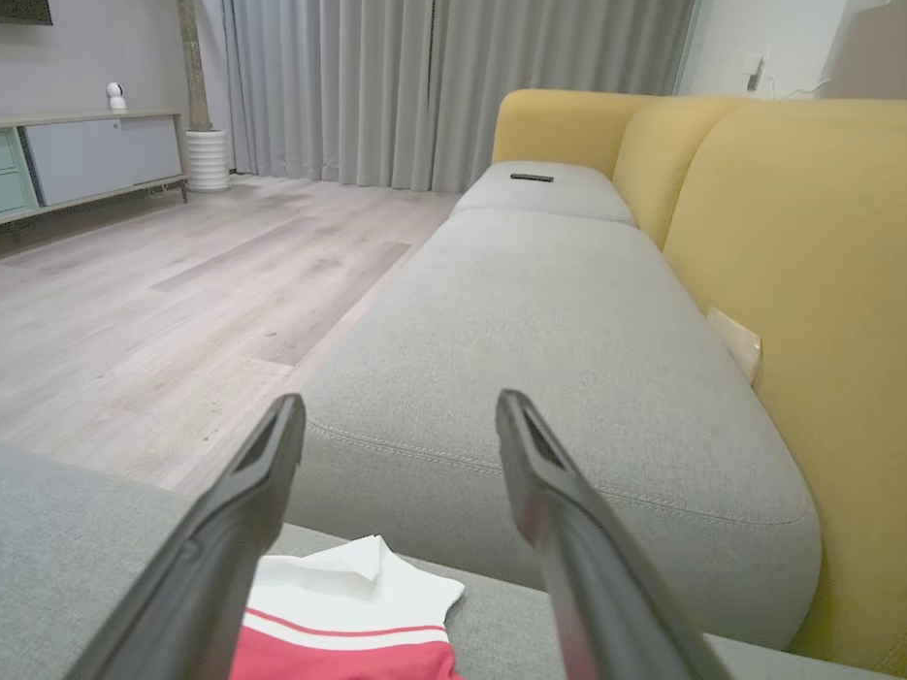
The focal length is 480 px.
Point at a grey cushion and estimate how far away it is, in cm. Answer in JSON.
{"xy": [536, 305], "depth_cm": 72.1}
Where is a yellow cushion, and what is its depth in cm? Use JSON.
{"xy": [839, 242], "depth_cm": 53.0}
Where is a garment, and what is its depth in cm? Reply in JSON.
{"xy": [347, 608], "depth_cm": 28.7}
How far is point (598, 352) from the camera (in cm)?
60.2
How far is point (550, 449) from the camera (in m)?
0.090
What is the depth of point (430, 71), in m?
3.141
